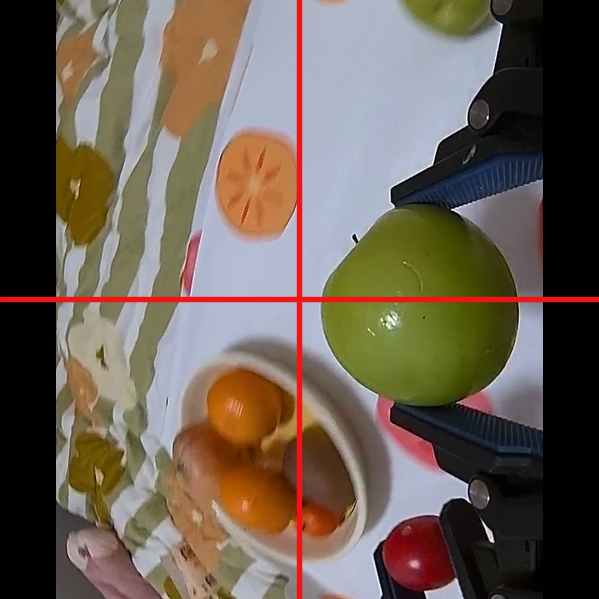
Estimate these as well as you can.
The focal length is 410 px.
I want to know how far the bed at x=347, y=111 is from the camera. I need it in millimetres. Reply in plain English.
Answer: Somewhere near 237 mm.
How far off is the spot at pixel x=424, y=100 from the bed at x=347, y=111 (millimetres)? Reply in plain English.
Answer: Roughly 51 mm in a straight line.
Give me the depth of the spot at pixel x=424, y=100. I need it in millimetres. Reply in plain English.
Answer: Approximately 207 mm.
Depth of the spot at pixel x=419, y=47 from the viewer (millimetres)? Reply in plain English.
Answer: It's 199 mm away.
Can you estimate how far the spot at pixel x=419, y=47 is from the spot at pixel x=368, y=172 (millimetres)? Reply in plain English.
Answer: ~87 mm
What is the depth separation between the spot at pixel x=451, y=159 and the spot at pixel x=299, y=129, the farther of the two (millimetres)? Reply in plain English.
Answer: Close to 175 mm.
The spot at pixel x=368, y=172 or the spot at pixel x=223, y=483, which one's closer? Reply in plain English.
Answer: The spot at pixel x=368, y=172, by the look of it.
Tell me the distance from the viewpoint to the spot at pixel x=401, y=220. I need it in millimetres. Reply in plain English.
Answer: Close to 97 mm.
